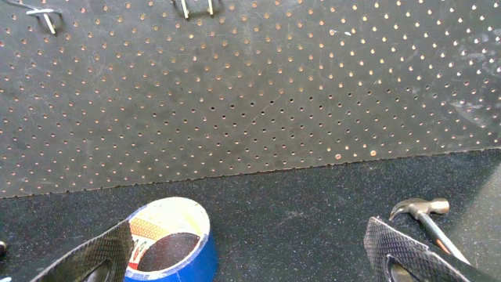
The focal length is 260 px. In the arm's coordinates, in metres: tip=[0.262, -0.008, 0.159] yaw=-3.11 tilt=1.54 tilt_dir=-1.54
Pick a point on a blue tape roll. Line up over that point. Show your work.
Blue tape roll: at (196, 270)
Going straight down, the gripper lands: below the image
Error right in the image ≈ -0.057 m
Error up in the image ≈ 0.061 m
Image right, in the arm's axes = (cos(yaw), sin(yaw)) = (cos(-3.11), sin(-3.11)) = (-1.000, -0.032)
Image up, in the arm's axes = (-sin(yaw), cos(yaw)) = (0.032, -1.000)
Move = error right × image right + error up × image up = -0.057 × (-1.000, -0.032) + 0.061 × (0.032, -1.000) = (0.059, -0.059) m
Target = tip + move = (0.262, -0.008) + (0.059, -0.059) = (0.321, -0.067) m
Length of the move = √(0.059² + (-0.059)²) = 0.083 m
Lined up already (within 0.02 m)? 0.083 ≥ 0.02, so no
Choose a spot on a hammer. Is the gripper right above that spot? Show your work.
Hammer: at (418, 207)
Going straight down, the gripper lands: below the image
Error right in the image ≈ 0.168 m
Error up in the image ≈ 0.134 m
Image right, in the arm's axes = (cos(yaw), sin(yaw)) = (cos(-3.11), sin(-3.11)) = (-1.000, -0.032)
Image up, in the arm's axes = (-sin(yaw), cos(yaw)) = (0.032, -1.000)
Move = error right × image right + error up × image up = 0.168 × (-1.000, -0.032) + 0.134 × (0.032, -1.000) = (-0.164, -0.139) m
Target = tip + move = (0.262, -0.008) + (-0.164, -0.139) = (0.098, -0.147) m
Length of the move = √((-0.164)² + (-0.139)²) = 0.215 m
Lined up (within 0.02 m)? 0.215 ≥ 0.02, so no
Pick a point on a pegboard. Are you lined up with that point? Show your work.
Pegboard: at (152, 96)
Going straight down, the gripper lands: below the image
Error right in the image ≈ -0.130 m
Error up in the image ≈ 0.238 m
Image right, in the arm's axes = (cos(yaw), sin(yaw)) = (cos(-3.11), sin(-3.11)) = (-1.000, -0.032)
Image up, in the arm's axes = (-sin(yaw), cos(yaw)) = (0.032, -1.000)
Move = error right × image right + error up × image up = -0.130 × (-1.000, -0.032) + 0.238 × (0.032, -1.000) = (0.138, -0.234) m
Target = tip + move = (0.262, -0.008) + (0.138, -0.234) = (0.400, -0.242) m
Length of the move = √(0.138² + (-0.234)²) = 0.272 m
Lined up (within 0.02 m)? 0.272 ≥ 0.02, so no
